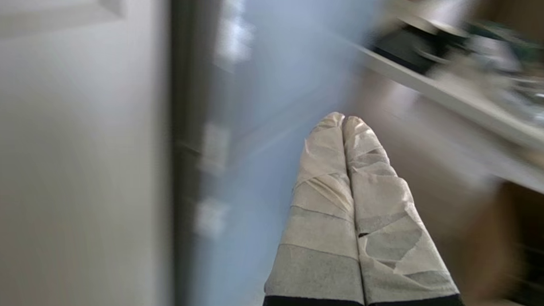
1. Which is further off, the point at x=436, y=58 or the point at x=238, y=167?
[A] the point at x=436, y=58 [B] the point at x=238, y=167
[A]
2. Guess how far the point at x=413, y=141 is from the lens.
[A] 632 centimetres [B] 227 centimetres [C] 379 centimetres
[B]
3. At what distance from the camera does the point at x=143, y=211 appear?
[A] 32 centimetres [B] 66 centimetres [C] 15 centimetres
[B]
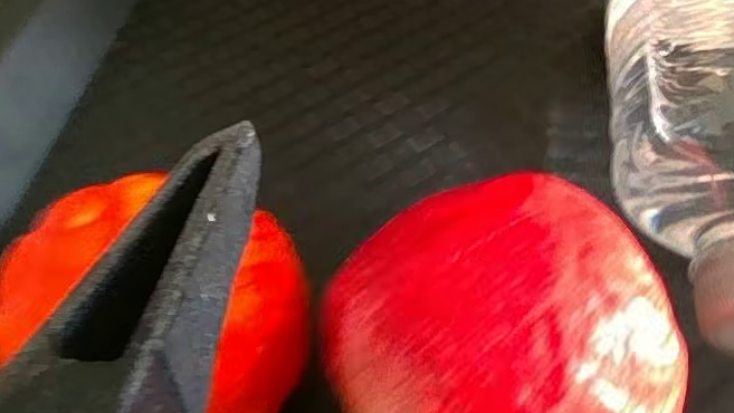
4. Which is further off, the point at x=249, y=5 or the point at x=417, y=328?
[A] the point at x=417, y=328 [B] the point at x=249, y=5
[B]
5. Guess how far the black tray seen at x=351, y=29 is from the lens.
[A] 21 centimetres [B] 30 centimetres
[B]
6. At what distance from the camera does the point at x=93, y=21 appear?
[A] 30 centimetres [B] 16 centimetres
[A]
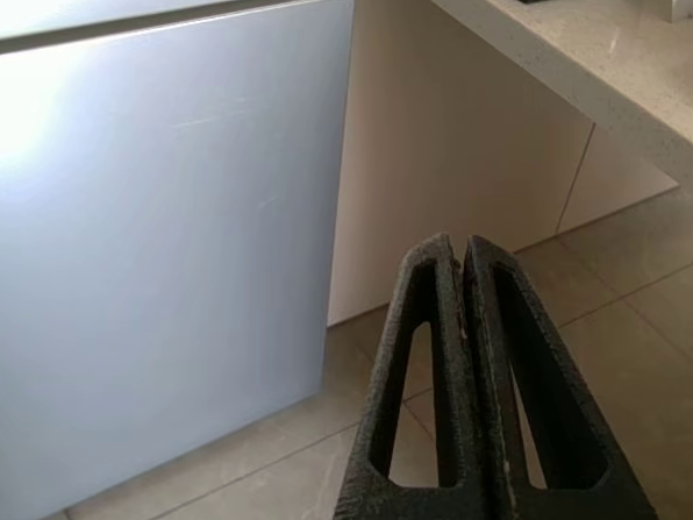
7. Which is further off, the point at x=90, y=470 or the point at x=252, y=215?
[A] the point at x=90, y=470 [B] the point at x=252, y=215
[A]
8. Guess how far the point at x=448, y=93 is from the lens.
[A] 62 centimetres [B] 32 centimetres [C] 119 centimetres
[C]
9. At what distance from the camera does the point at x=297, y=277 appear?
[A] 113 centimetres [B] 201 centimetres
[A]
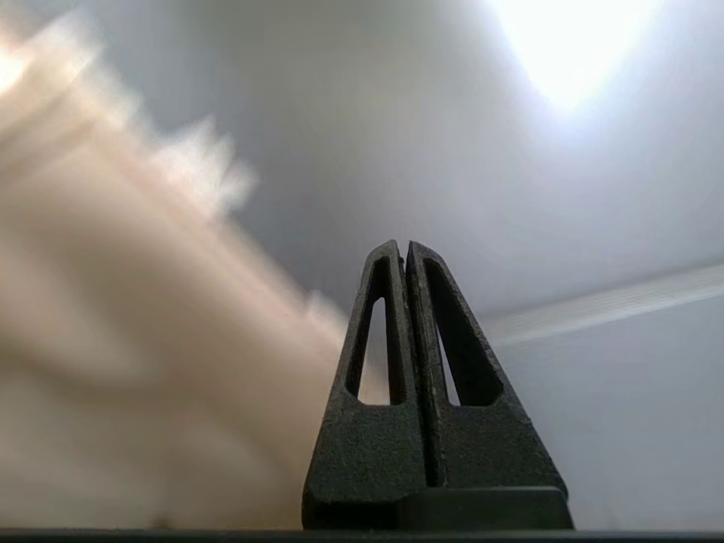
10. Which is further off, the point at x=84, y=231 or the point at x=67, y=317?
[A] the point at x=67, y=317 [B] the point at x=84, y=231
[A]
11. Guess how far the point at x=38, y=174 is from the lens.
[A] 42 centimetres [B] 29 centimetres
[A]
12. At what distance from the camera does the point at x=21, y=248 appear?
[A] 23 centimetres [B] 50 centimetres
[B]
